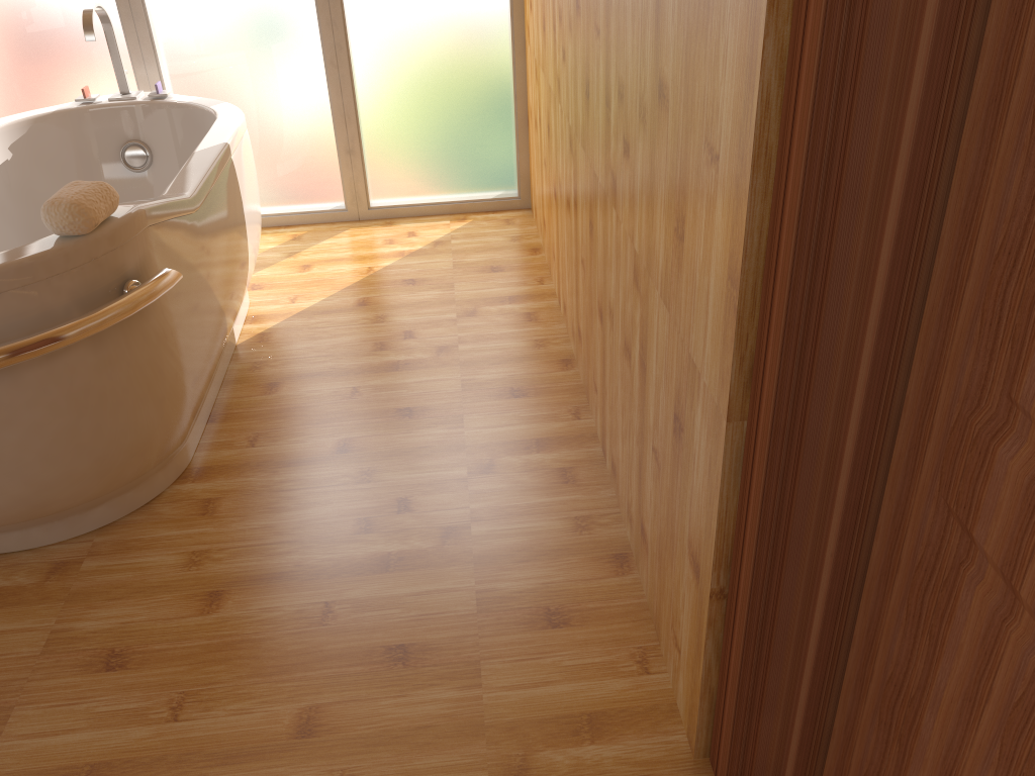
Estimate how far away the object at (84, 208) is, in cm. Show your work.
Edge pixels: (40, 208), (117, 208)
Physical size ≈ 14.4 cm
Apparent size = 117 - 40 = 77 px
Focal length ≈ 900 px
Distance from the camera = focal length · physical size / apparent size = 900 · 14.4 / 77 = 168.3 cm
